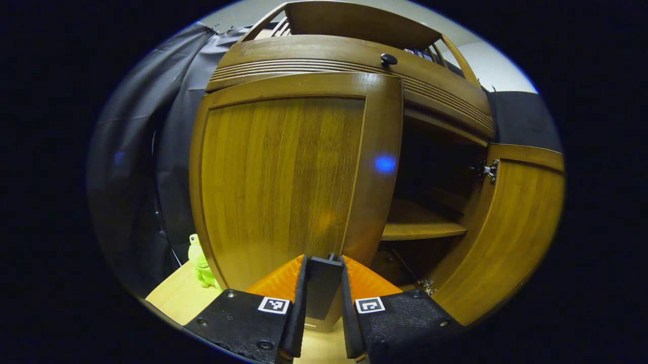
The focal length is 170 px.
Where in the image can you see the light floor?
[177,299]

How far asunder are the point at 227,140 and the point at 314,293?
8.30 inches

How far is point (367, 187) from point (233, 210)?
0.156 m

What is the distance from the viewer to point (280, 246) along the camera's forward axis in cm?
16.4

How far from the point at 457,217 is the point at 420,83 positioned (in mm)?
317

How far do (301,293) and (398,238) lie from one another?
0.195 metres

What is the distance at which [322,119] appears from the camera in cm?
12.7

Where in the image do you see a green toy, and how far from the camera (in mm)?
[200,260], 295 mm

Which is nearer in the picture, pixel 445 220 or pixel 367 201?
pixel 367 201

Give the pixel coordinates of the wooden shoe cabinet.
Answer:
(314, 55)

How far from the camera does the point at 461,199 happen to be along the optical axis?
0.263 meters

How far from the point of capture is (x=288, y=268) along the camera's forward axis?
11.0cm

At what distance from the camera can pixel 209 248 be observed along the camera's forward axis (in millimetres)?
205

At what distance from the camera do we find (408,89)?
0.549 ft

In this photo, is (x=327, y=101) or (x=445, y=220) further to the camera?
(x=445, y=220)

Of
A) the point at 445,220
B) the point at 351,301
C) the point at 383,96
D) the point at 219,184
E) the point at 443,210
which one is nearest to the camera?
the point at 351,301

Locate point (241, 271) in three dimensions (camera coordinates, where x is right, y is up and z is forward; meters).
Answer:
(-0.128, -0.155, 0.195)

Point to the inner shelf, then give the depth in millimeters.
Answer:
(420, 228), 245 millimeters

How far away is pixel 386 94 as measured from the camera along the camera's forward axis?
0.106 m

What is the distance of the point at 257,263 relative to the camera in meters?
0.179

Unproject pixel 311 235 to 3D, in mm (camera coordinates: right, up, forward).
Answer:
(-13, -57, 152)
